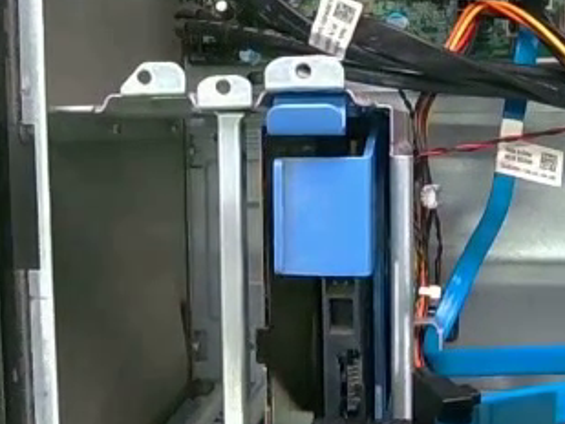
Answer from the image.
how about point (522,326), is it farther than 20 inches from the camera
No.

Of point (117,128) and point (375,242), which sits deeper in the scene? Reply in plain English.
The farther one is point (117,128).

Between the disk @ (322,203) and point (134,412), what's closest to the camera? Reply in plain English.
The disk @ (322,203) is in front.

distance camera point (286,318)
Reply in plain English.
It's roughly 7 inches from the lens.

